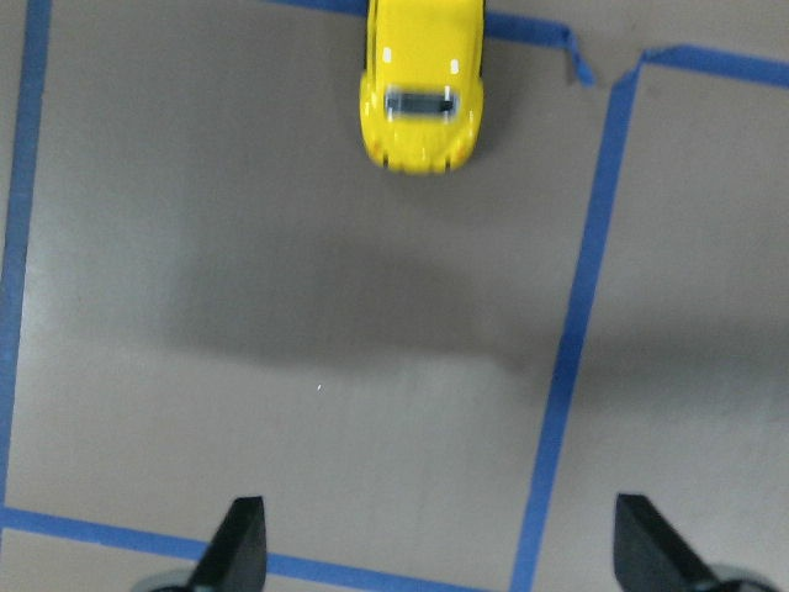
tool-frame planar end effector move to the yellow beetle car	Left 0.004 metres and up 0.125 metres.
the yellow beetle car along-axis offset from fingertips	0.055 metres.
